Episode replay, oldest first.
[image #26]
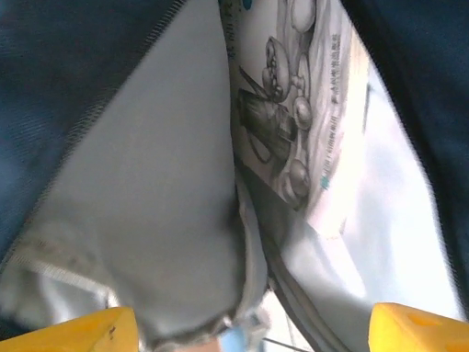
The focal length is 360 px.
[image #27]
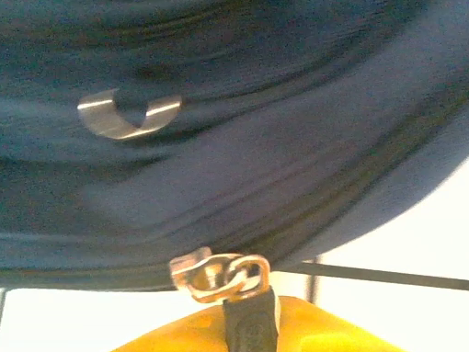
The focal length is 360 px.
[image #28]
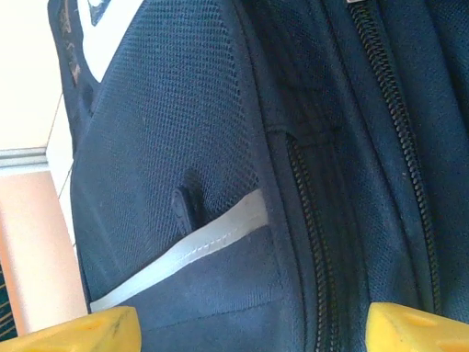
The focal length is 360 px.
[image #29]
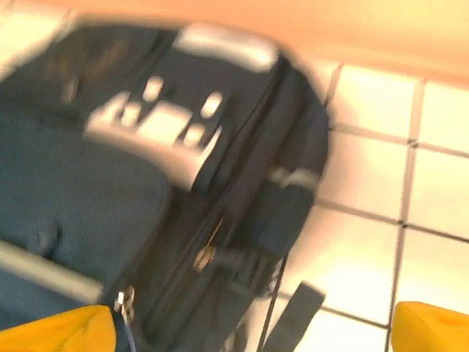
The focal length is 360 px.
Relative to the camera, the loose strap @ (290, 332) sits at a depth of twelve inches.
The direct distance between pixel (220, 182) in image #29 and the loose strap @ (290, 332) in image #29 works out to six inches.
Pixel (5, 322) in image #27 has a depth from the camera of four inches.
